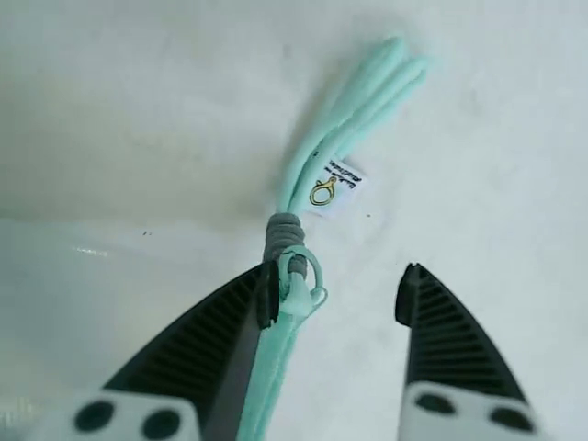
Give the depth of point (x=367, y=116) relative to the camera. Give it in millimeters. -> about 177 millimeters
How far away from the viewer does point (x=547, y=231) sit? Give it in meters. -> about 0.201 meters
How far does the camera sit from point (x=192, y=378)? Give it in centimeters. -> about 8.6 centimeters
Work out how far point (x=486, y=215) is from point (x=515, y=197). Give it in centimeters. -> about 1.5 centimeters
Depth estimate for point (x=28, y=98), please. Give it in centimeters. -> about 17.9 centimeters
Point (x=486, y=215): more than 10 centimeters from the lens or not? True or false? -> true
